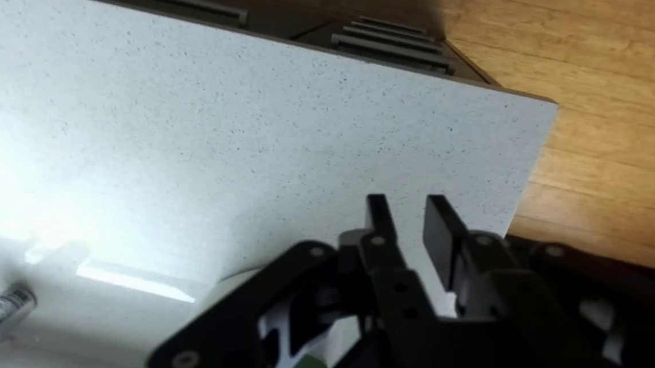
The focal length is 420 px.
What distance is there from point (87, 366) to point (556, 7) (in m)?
1.50

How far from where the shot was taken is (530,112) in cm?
49.9

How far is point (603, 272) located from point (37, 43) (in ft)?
2.17

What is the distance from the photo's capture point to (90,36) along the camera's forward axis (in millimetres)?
532

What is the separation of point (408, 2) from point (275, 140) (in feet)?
3.15

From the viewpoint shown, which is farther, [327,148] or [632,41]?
[632,41]

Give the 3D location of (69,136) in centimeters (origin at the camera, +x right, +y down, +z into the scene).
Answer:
(-36.7, -6.7, 59.7)

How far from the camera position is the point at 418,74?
0.50 meters

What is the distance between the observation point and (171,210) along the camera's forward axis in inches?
24.59

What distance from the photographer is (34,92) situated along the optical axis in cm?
57.6

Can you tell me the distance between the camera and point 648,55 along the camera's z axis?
4.189ft

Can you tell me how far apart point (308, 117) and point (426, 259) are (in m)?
0.26

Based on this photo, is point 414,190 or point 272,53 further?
point 414,190

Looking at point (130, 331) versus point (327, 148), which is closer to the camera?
point (327, 148)

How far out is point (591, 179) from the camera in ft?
4.79

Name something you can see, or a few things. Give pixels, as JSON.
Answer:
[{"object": "bin", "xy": [233, 286]}]

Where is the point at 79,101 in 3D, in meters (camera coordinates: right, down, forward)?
(-0.338, -0.113, 0.572)

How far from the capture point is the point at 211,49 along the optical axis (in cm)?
51.8
